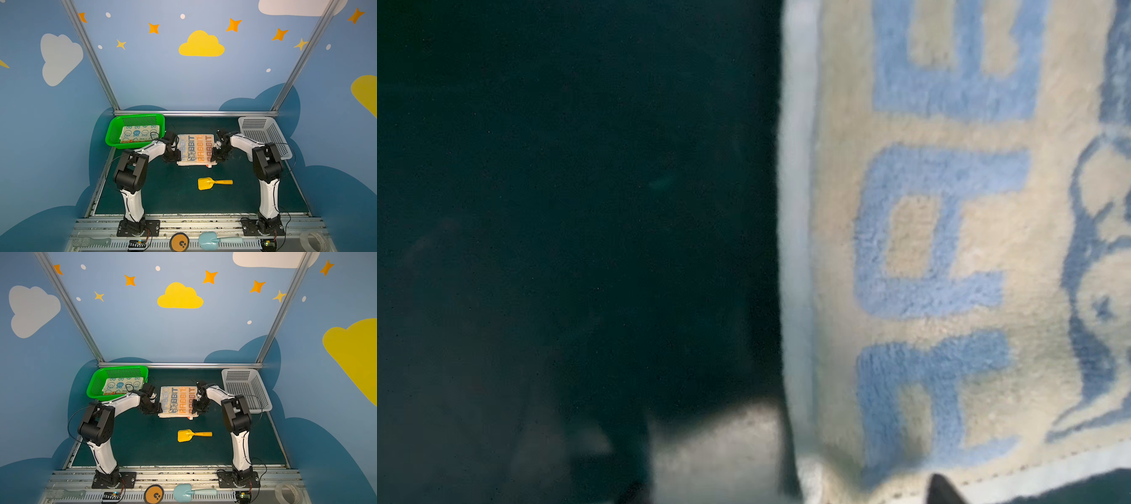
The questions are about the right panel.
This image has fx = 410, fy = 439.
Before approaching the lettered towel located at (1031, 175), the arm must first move six centimetres to the right and six centimetres up.
